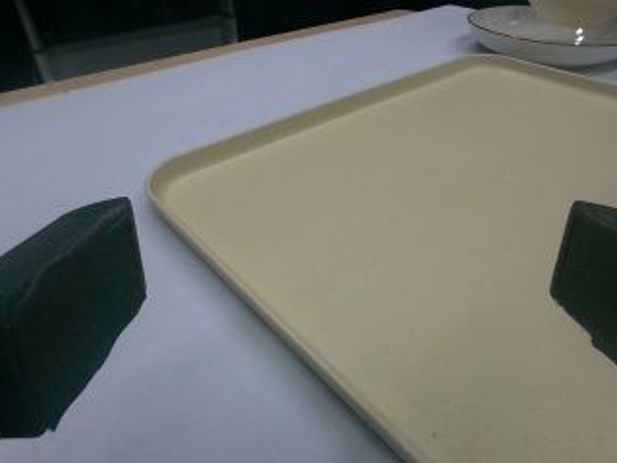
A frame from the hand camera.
Is the spot at (498,367) more than 38 cm from where the picture was taken? No.
Ranking the spot at (124,436) and the tray located at (450,261) by distance from the camera, which comes out farther? The tray located at (450,261).
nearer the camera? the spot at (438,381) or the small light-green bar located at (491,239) No small light-green bar in view.
